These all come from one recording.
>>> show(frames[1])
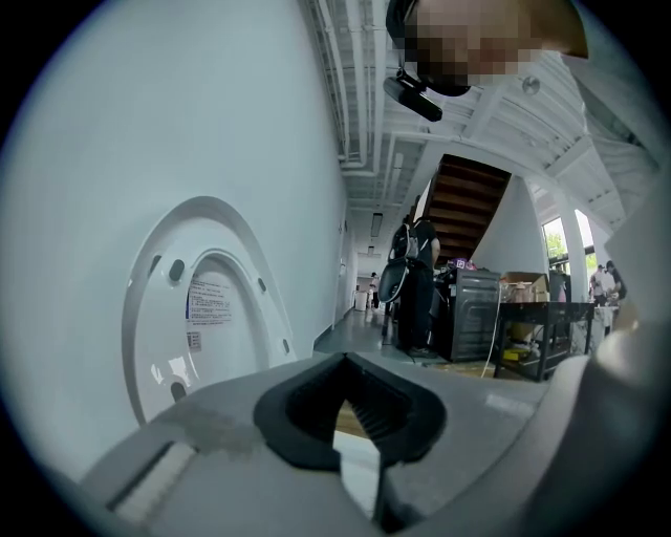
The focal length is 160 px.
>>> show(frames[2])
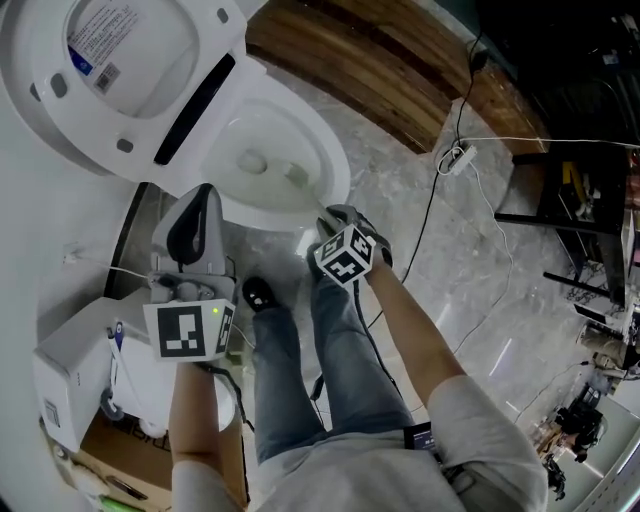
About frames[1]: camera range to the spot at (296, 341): 1.0 metres.
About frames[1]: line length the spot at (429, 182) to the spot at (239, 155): 2.5 metres.
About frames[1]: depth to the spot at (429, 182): 2.0 metres.
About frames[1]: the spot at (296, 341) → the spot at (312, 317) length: 0.3 metres.
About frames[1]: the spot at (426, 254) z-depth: 1.3 metres.
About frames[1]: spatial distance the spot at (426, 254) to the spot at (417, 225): 0.3 metres.
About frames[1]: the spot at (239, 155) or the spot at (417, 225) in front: The spot at (239, 155).
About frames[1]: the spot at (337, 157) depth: 1.7 metres.
